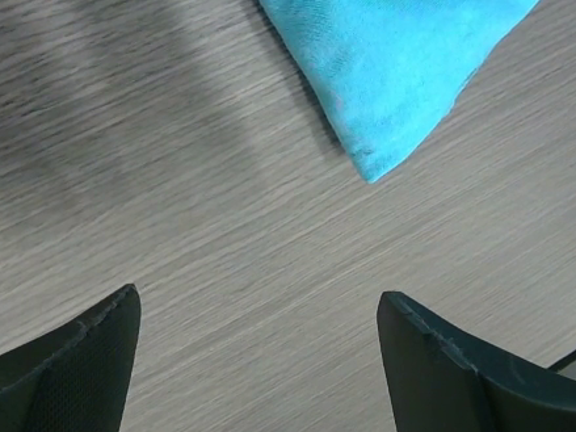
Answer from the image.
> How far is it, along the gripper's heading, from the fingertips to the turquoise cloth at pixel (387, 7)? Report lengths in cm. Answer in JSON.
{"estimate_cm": 6.8}
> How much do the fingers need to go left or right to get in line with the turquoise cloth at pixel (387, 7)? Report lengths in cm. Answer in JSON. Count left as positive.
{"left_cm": -3.8}
